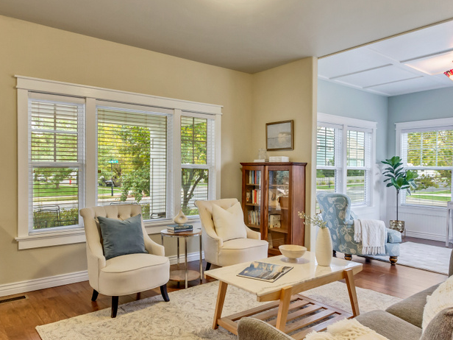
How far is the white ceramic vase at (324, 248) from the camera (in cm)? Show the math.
Endpoints: (323, 227), (323, 266)
True size ≈ 31.4 cm
Size in the image = 266 - 227 = 39 px
Focal length ≈ 360 px
Distance = focal length × true size / size in the image = 360 × 31.4 / 39 = 289.8 cm
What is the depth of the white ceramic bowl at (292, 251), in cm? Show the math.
Endpoints: (278, 249), (306, 249)
True size ≈ 23.0 cm
Size in the image = 306 - 278 = 28 px
Distance = focal length × true size / size in the image = 360 × 23.0 / 28 = 295.7 cm
